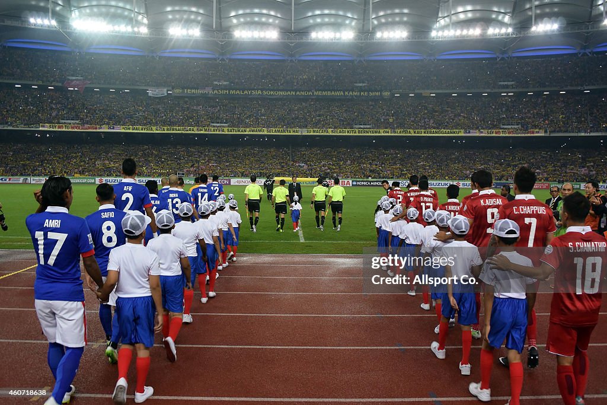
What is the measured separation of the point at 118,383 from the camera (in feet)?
12.5

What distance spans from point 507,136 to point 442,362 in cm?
4695

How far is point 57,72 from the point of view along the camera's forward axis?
47375mm

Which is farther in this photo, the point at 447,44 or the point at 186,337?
the point at 447,44

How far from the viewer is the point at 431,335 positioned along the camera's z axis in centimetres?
599

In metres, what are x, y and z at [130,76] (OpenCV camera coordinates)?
(-22.73, -16.55, 49.53)

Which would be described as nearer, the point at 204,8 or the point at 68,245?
the point at 68,245

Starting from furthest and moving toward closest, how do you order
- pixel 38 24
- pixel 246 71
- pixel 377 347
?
pixel 246 71, pixel 38 24, pixel 377 347

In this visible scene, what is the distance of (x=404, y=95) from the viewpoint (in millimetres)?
53125

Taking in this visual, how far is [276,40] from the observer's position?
147 feet

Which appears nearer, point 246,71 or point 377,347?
point 377,347

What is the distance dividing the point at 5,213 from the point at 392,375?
69.6 ft

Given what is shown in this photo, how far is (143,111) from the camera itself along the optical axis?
4884 centimetres

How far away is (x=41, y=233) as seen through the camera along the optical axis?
145 inches

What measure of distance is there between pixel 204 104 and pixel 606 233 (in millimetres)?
49808

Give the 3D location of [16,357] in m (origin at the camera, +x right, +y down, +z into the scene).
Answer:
(-3.92, 2.12, 5.17)

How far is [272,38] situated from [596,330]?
4590 centimetres

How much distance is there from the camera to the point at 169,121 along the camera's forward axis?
4791 centimetres

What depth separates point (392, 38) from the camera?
4447 cm

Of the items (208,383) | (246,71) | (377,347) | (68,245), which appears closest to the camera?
(68,245)

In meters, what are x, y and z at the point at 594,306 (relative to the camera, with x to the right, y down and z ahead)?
(2.81, 1.01, 3.64)

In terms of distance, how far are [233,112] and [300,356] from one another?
4820 cm

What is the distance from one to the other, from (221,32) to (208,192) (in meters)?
42.3
